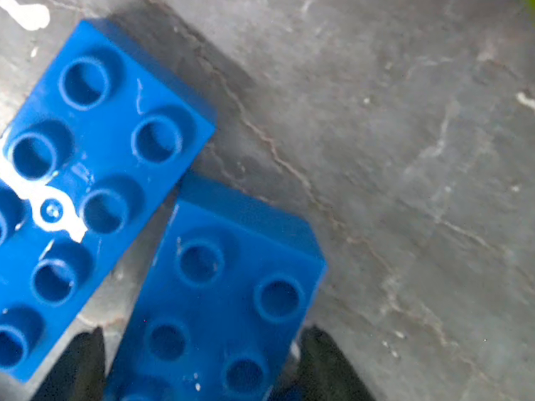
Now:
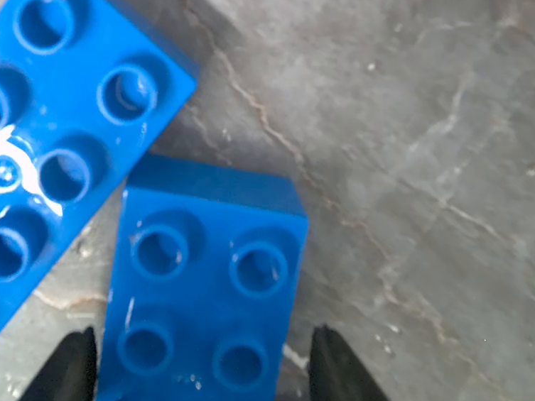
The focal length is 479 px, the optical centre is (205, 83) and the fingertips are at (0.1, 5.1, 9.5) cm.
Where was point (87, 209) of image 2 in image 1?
[124, 240]
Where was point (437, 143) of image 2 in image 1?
[428, 165]
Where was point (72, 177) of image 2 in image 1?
[111, 213]
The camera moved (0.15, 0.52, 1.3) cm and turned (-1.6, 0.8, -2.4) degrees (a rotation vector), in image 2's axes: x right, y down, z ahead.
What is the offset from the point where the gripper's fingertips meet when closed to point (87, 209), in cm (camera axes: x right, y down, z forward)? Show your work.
Same point in image 1: (124, 240)
Lens distortion: small
Corrected for the turn = (124, 240) rotated by (1.6, -0.8, 2.4) degrees = (112, 222)
Disparity in x = 112 - 87 = 25 px
Pixels from centre = 112 - 205 = -93 px
Depth = (focal length * move right - pixels from centre * move ahead) / disparity = (479 * 0.15 - (-93) * 1.3) / 25 = (71.85 - (-120.9)) / 25 = 192.75 / 25 = 7.7 cm
Right of the camera = (x - centre x) * depth / focal length = (87 - 205) * 7.7 / 479 = -1.9 cm
Down from the camera = (y - centre y) * depth / focal length = (209 - 83) * 7.7 / 479 = 2.0 cm
From the fingertips = (right, down, depth) - fingertips = (-1.9, 2.0, 7.7) - (0.1, 5.1, 9.5) = (-2.0, -3.1, -1.8) cm
Between the fingers? no
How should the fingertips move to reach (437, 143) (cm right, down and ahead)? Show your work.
Same point in image 1: (428, 165)
Lens distortion: small
Corrected for the turn = (428, 165) rotated by (1.6, -0.8, 2.4) degrees = (416, 160)
Disparity in x = 416 - 437 = -21 px
Pixels from centre = 416 - 205 = 211 px
Depth = (focal length * move right - pixels from centre * move ahead) / disparity = (479 * 0.15 - 211 * 1.3) / (-21) = (71.85 - 274.3) / (-21) = -202.45 / (-21) = 9.6 cm
Right of the camera = (x - centre x) * depth / focal length = (437 - 205) * 9.6 / 479 = 4.6 cm
Down from the camera = (y - centre y) * depth / focal length = (143 - 83) * 9.6 / 479 = 1.2 cm
From the fingertips = (right, down, depth) - fingertips = (4.6, 1.2, 9.6) - (0.1, 5.1, 9.5) = (4.5, -3.9, 0.1) cm
Between the fingers? no
